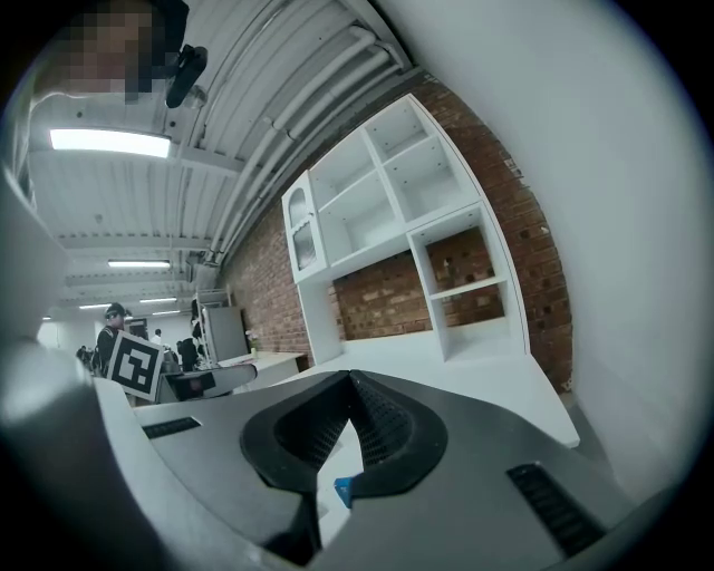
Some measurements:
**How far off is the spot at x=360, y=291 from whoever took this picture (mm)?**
It's about 1074 millimetres away.

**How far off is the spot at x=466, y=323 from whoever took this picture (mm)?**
It's about 719 millimetres away.

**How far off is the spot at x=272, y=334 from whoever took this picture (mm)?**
It's about 1771 millimetres away.

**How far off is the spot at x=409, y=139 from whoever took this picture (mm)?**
It's about 758 millimetres away.

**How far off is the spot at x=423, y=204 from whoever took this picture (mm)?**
It's about 751 millimetres away.

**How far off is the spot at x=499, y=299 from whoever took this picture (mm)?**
It's about 631 millimetres away.

